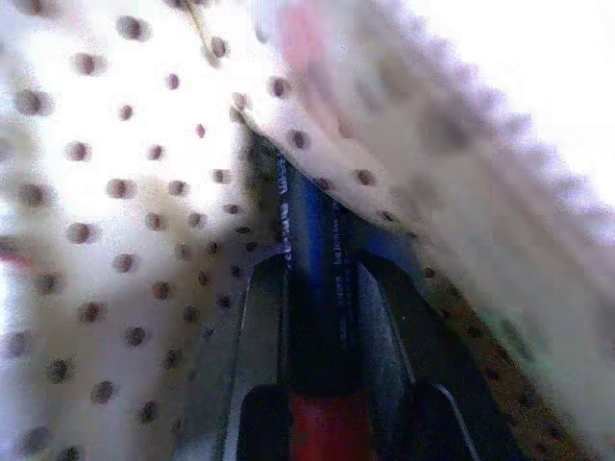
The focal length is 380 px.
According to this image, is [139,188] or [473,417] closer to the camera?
[473,417]

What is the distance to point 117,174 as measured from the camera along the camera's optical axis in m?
0.074

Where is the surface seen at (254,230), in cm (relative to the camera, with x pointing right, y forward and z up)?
(-1.3, 9.9, 0.0)

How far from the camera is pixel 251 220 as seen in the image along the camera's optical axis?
9.9cm

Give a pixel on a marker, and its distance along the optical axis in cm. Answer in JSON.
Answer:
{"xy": [311, 317], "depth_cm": 8.4}

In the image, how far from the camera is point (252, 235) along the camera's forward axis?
0.326 feet

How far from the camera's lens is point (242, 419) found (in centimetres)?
5.4

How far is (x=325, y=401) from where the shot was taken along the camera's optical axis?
8.4 cm

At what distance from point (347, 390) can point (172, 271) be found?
4.7cm

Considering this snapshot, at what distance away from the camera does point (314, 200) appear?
0.282 ft

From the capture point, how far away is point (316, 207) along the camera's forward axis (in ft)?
0.282

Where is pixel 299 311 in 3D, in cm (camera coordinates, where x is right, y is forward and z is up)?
(-0.1, 8.6, -1.8)

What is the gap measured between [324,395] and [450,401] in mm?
34

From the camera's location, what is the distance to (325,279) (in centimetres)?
8.4

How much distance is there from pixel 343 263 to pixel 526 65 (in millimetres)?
50

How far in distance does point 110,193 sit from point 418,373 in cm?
6.4

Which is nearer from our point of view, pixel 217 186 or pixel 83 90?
pixel 83 90
